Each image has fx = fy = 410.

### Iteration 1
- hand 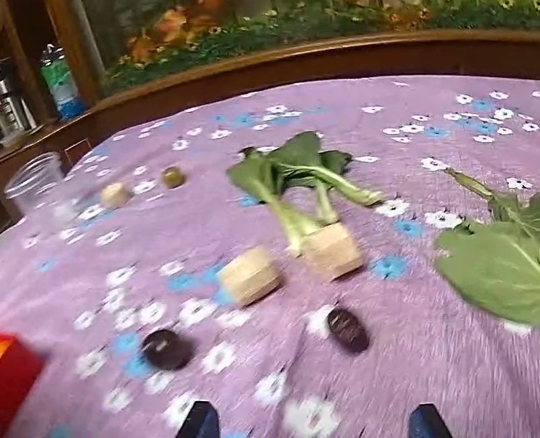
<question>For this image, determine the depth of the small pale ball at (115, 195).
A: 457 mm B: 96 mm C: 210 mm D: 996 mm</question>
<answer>A</answer>
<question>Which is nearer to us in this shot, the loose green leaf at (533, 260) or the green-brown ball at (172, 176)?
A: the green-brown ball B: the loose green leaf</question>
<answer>B</answer>

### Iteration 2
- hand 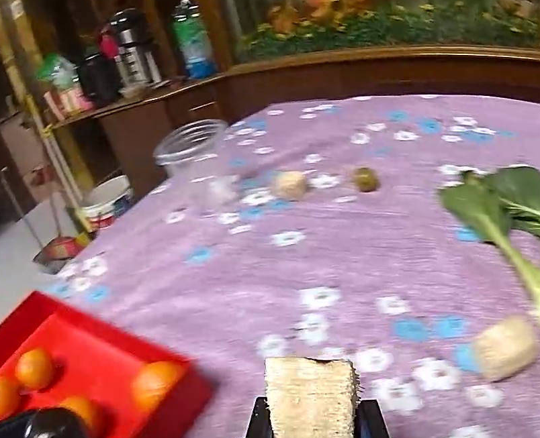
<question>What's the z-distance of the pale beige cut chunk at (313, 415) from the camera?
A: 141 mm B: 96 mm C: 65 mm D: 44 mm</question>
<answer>B</answer>
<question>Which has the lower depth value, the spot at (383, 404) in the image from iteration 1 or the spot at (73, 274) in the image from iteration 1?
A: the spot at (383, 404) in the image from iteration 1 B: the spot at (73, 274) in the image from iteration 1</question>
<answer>A</answer>

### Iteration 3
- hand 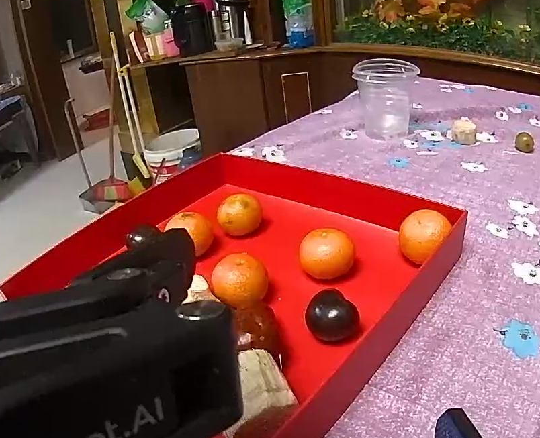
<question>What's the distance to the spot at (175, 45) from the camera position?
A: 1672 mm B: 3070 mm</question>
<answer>A</answer>
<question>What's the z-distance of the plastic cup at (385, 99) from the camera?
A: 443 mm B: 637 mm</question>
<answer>A</answer>
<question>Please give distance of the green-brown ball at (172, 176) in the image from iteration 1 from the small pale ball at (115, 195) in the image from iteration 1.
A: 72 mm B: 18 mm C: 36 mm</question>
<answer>A</answer>
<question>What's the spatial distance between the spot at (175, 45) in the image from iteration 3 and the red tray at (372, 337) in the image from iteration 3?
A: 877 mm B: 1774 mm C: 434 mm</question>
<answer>B</answer>
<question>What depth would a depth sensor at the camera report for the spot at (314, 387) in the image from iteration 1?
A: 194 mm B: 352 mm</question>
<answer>A</answer>
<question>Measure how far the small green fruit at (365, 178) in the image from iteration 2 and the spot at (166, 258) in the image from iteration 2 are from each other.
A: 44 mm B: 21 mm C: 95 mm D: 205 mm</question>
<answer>D</answer>
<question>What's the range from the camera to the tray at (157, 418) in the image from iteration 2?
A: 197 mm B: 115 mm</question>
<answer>A</answer>
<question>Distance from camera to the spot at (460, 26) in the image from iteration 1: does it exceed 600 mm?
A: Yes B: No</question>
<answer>A</answer>
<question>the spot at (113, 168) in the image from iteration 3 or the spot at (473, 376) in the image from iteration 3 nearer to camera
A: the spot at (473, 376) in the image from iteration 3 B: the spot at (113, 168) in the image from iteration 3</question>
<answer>A</answer>
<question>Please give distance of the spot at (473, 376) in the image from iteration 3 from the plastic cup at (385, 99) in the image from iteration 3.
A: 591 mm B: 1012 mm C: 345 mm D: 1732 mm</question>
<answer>C</answer>
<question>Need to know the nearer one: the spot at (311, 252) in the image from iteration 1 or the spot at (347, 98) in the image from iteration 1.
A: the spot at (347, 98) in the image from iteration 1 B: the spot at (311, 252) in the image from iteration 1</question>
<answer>B</answer>
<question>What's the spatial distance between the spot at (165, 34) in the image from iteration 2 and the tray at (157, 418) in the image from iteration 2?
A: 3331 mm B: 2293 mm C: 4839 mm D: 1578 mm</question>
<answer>D</answer>
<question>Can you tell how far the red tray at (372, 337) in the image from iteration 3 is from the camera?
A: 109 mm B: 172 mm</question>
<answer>B</answer>
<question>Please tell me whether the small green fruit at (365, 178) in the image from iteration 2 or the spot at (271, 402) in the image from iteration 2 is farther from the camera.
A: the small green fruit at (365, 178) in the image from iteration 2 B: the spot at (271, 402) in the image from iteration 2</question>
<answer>A</answer>
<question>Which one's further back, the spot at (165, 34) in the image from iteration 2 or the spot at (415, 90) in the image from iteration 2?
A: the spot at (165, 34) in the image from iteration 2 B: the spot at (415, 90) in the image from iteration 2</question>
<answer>A</answer>
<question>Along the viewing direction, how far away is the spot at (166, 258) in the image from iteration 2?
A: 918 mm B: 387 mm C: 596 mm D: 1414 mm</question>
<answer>B</answer>
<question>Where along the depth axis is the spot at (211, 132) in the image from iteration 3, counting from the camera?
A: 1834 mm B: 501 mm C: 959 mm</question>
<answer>A</answer>
